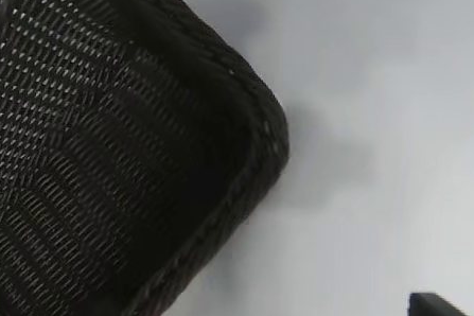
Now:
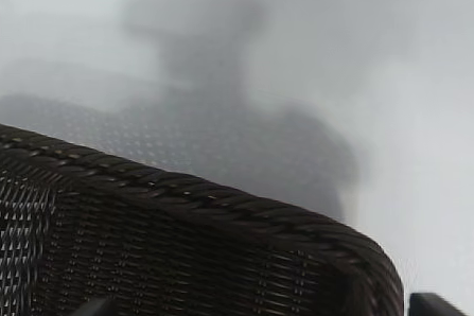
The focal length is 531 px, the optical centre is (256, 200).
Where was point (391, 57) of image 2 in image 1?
[397, 55]
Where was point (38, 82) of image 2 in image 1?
hidden
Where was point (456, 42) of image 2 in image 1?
[462, 42]
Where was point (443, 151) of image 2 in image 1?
[447, 149]
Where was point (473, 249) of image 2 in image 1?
out of view
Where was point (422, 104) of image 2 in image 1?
[427, 102]
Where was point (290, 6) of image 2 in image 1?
[296, 3]
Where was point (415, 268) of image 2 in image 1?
[416, 266]
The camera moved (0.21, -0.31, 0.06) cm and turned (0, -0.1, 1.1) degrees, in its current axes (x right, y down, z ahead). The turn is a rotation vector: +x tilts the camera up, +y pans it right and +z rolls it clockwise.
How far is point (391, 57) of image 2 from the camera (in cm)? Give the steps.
Same point in image 1: (397, 55)
Lens distortion: small
Without the rotation = (397, 55) rotated by (0, 0.1, -1.1) degrees = (395, 52)
Disparity in y = 52 − 57 = -5 px, too small to triangulate
Estimated depth ≈ 31.7 cm
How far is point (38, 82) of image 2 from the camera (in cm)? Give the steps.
Same point in image 1: hidden, so can't triangulate
Estimated depth ≈ 39.9 cm
